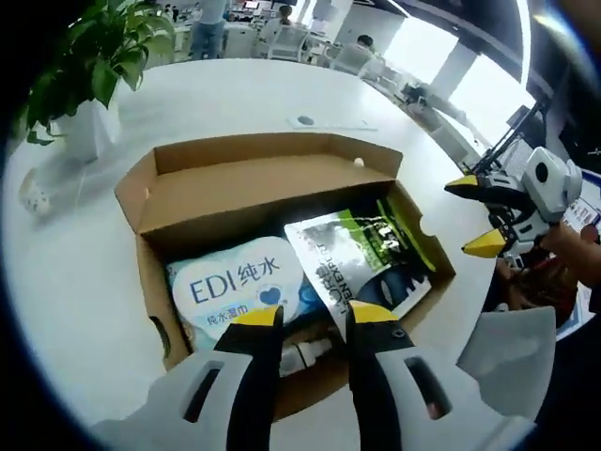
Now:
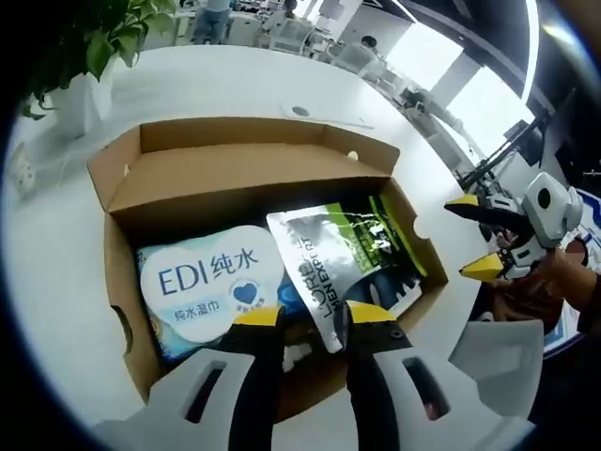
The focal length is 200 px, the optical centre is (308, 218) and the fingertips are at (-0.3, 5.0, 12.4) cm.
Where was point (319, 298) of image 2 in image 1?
[336, 296]
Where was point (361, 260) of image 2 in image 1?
[372, 260]
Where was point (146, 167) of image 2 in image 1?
[166, 189]
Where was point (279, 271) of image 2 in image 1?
[299, 275]
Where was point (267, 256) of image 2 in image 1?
[287, 262]
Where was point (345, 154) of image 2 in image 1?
[351, 161]
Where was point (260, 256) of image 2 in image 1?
[281, 262]
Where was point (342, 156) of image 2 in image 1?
[348, 163]
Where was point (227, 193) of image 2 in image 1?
[247, 209]
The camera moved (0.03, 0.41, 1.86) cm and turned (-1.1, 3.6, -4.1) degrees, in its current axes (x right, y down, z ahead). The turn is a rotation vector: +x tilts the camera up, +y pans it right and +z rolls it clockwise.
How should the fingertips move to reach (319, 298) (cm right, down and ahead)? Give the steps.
Same point in image 1: (336, 296)
Lens distortion: small
With the camera's turn undone = (336, 296) rotated by (1.1, -3.6, 4.1) degrees = (318, 292)
Disparity in y = 292 − 298 = -6 px, too small to triangulate
Depth by eye ≈ 14.0 cm
Right of the camera ≈ 0.8 cm
Down from the camera ≈ 5.9 cm
From the fingertips = (right, down, depth) − fingertips = (0.8, 5.9, 14.0) − (-0.3, 5.0, 12.4) = (1.1, 0.9, 1.6) cm
Would closing now pinch that exact spot? no
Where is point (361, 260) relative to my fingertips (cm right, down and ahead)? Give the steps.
Same point in image 1: (372, 260)
Lens distortion: small
With the camera's turn undone = (372, 260) rotated by (1.1, -3.6, 4.1) degrees = (355, 259)
Disparity in x = 355 − 361 = -6 px, too small to triangulate
Depth by eye ≈ 17.6 cm
Right of the camera ≈ 4.8 cm
Down from the camera ≈ 3.9 cm
From the fingertips = (right, down, depth) − fingertips = (4.8, 3.9, 17.6) − (-0.3, 5.0, 12.4) = (5.1, -1.1, 5.2) cm
Would closing now pinch that exact spot? no
